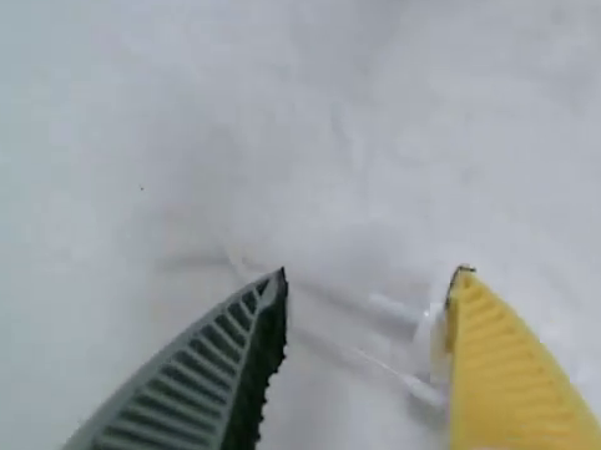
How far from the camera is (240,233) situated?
8.19 inches

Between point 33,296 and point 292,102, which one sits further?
point 33,296

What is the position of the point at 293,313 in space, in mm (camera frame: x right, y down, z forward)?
(-2, 31, 199)

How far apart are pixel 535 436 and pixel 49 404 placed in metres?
0.24

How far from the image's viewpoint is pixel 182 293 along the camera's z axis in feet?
0.74

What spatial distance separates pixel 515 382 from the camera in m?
0.10

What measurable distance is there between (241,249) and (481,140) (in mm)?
94

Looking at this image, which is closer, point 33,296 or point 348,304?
point 348,304

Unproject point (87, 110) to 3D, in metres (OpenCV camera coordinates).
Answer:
(-0.090, -0.049, 0.243)

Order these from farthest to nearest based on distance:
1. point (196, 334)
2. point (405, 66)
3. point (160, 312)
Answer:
point (160, 312)
point (405, 66)
point (196, 334)

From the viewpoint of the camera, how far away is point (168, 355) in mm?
104

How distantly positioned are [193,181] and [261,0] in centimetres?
7.1

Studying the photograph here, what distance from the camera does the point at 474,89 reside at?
161 millimetres

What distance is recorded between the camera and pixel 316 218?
192mm

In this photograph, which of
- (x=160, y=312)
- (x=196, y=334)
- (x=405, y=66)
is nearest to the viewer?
(x=196, y=334)

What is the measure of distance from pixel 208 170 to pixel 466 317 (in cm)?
12.3

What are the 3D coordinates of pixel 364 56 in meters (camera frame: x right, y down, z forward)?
(0.020, -0.054, 0.177)

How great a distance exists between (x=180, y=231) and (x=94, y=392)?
3.50 inches

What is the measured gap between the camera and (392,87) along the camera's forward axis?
6.83 inches

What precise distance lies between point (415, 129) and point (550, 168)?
0.04 m

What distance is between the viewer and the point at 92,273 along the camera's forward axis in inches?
9.82

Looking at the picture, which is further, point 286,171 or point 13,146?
point 13,146

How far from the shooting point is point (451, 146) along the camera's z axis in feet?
0.54
